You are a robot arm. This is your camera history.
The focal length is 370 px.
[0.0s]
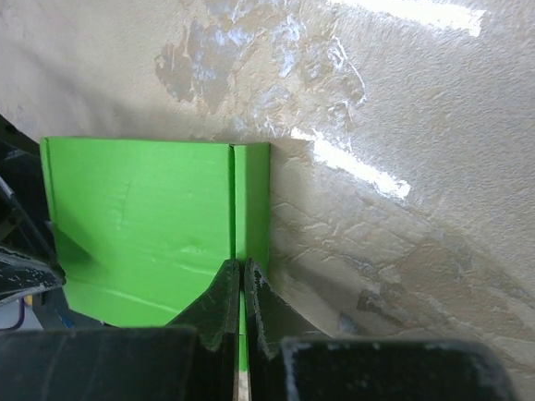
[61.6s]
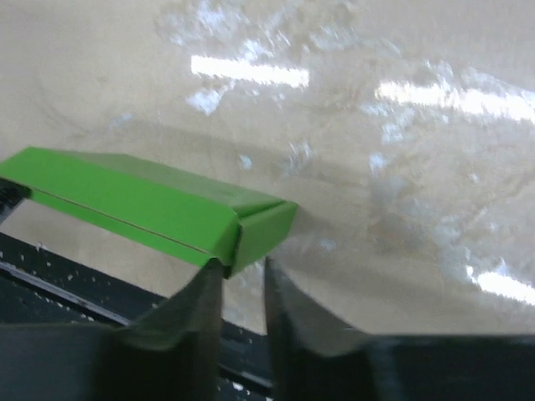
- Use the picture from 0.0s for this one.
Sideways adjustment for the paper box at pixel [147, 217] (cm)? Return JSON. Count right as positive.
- {"right_cm": -4.5}
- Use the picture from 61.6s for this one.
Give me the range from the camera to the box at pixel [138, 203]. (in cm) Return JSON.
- {"answer_cm": 15.3}
